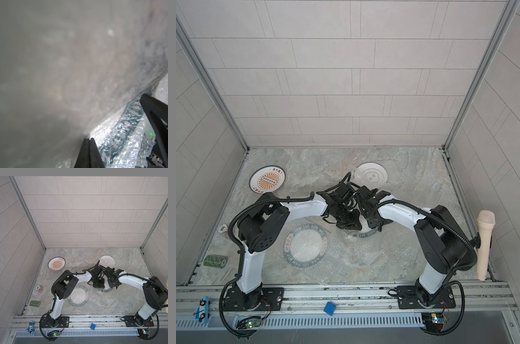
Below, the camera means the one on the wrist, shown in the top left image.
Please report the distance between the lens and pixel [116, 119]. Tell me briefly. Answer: The picture puts pixel [116, 119] at a depth of 4.8 inches.
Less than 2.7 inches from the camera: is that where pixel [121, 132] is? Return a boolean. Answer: false
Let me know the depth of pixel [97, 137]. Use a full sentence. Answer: Seen from the camera, pixel [97, 137] lies at a depth of 4.3 inches.
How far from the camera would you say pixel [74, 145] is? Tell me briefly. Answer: The distance between the lens and pixel [74, 145] is 3.6 inches.
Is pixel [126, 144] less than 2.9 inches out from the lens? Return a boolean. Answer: false
